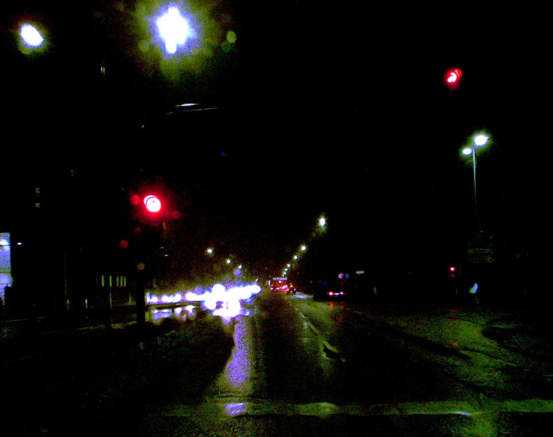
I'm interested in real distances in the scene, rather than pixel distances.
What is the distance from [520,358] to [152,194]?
8.43m

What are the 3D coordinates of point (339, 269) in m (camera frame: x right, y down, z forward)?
(8.20, 6.62, 52.61)

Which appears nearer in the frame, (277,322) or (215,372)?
(215,372)

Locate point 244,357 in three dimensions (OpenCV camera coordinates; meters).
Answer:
(-0.69, 3.01, 8.60)

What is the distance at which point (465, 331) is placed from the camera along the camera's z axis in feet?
41.4

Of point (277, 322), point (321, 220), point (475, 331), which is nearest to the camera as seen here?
point (475, 331)

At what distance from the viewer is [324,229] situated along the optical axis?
2335 inches

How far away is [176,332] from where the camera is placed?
10.7 meters

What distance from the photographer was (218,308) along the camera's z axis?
16.4 m

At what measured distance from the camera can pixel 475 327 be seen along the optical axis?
13813 mm

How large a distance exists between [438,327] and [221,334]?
7771 millimetres

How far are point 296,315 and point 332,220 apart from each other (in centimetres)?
3973

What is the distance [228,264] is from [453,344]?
110 feet

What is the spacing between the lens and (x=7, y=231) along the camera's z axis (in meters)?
42.9

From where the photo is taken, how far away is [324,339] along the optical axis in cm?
1151

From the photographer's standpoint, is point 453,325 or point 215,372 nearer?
point 215,372

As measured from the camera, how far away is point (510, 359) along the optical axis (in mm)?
7884

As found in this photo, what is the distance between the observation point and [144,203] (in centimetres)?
893

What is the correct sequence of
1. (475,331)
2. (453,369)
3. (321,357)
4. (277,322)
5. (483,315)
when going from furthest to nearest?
(483,315), (277,322), (475,331), (321,357), (453,369)

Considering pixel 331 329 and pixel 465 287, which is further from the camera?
pixel 465 287

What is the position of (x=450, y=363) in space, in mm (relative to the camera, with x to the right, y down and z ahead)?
(3403, 2776, 7573)

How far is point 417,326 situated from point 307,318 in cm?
558

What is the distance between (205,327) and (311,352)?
4953mm
